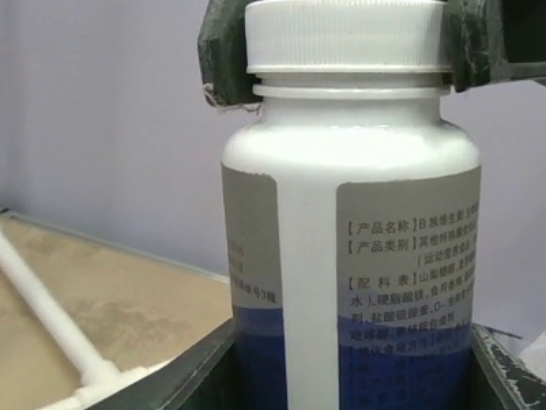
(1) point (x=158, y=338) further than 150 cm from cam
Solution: No.
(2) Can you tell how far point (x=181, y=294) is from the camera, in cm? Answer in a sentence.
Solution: The depth is 78.7 cm.
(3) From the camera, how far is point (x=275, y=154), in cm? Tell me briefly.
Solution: 10.1 cm from the camera.
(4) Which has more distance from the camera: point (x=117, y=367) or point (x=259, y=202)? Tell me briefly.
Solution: Farther: point (x=117, y=367)
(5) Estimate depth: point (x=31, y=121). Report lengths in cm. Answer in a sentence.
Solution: I'd say 90.0 cm.
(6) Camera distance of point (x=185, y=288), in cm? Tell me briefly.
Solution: Close to 80.5 cm.
